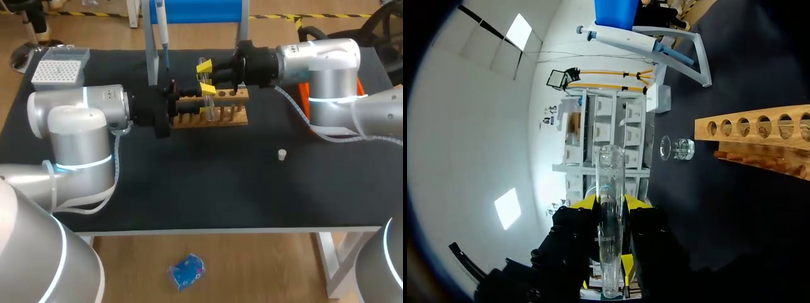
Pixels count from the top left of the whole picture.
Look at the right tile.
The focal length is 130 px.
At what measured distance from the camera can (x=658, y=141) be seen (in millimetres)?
587

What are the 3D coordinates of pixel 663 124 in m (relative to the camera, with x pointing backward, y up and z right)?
(-0.533, 0.098, 0.224)

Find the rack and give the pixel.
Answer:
(759, 129)

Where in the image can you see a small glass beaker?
(677, 148)

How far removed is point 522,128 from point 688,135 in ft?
8.61

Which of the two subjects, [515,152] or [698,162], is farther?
[515,152]

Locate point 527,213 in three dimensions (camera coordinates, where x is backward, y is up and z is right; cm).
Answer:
(-219.7, -141.6, -182.6)

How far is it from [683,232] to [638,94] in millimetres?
2019

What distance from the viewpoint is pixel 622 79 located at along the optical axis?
6.983 ft

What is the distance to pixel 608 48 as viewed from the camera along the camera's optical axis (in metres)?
2.07

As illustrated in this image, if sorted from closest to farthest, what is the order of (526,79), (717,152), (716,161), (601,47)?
(717,152), (716,161), (526,79), (601,47)

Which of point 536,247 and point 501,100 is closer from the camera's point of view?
point 501,100

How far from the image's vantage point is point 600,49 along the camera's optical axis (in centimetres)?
207.2

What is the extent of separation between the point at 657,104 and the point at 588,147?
1885 mm

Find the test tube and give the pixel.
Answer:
(610,214)

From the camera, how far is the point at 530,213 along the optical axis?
2314 mm

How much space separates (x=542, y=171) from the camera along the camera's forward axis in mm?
2405

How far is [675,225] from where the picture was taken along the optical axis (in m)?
0.34

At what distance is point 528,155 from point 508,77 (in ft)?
5.23

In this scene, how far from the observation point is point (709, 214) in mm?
208
